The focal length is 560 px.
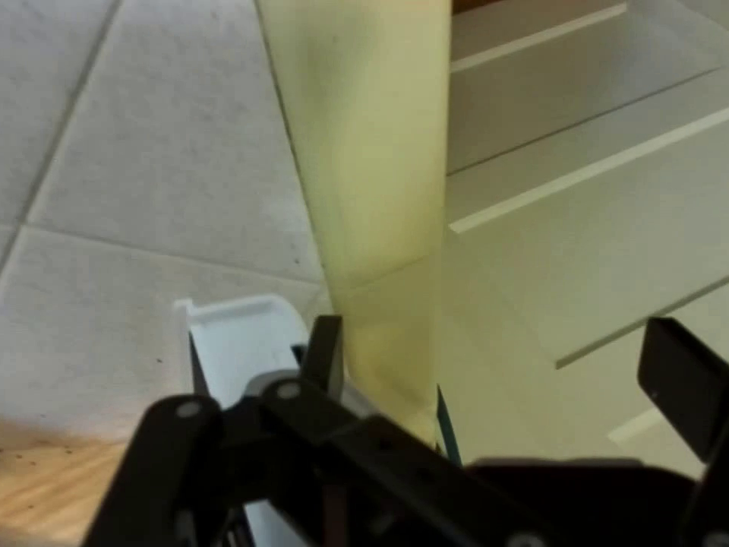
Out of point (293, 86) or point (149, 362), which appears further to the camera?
point (149, 362)

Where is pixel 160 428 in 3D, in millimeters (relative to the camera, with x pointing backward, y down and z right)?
(-103, 28, -37)

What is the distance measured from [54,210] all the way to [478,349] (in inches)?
22.55

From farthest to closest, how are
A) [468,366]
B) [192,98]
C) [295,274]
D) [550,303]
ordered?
[550,303], [468,366], [295,274], [192,98]

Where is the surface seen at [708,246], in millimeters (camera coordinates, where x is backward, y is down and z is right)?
(-773, -38, 487)

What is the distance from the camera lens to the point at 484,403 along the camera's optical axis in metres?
0.603

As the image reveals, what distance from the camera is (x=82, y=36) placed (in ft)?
0.419

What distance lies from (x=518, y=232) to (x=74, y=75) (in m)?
0.740

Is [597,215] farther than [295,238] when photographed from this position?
Yes

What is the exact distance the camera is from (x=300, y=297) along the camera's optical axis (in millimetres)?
227

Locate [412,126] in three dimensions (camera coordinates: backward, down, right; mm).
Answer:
(-185, -49, 16)

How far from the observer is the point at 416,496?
0.260 feet

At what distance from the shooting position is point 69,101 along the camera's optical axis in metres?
0.136

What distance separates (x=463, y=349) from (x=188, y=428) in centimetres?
57.7

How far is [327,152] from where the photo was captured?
17.8 cm

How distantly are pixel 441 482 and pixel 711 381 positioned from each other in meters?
0.080

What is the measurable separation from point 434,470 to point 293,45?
0.371 ft

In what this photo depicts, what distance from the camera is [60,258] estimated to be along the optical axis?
0.549ft

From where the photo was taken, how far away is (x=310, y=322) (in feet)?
0.794

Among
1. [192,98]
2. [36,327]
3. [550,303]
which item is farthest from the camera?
[550,303]

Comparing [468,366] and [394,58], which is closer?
[394,58]

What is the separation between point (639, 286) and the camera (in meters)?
0.744

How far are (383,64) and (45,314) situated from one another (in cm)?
13.1
